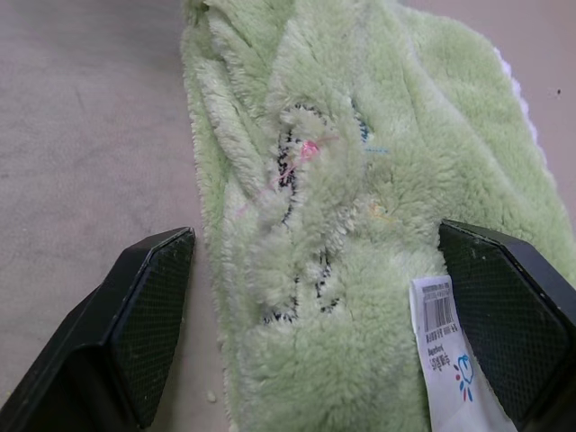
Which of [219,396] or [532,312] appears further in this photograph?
[219,396]

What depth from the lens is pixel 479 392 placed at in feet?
0.281

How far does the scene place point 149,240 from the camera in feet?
0.271

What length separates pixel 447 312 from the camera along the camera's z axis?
0.088 metres

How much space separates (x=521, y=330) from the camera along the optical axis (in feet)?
0.222

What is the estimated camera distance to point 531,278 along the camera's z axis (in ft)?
0.218

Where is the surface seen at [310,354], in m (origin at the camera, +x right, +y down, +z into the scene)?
(0.005, 0.027, 0.069)

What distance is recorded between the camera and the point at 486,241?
0.079 metres

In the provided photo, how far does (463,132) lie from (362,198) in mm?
42

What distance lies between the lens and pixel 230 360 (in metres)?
0.091

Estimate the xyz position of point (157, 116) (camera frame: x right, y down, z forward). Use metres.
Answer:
(-0.040, -0.032, 0.112)

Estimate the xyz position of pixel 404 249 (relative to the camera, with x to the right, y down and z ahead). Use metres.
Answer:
(0.031, 0.009, 0.090)

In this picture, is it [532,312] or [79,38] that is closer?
[532,312]

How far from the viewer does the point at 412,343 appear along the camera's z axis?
81 millimetres

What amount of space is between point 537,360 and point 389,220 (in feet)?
0.136

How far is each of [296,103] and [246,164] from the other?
0.062 feet

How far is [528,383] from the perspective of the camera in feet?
0.216

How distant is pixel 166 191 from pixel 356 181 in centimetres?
5.6

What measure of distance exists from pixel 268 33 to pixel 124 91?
5.1cm

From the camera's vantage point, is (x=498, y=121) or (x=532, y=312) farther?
(x=498, y=121)

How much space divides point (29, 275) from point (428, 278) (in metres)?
0.097
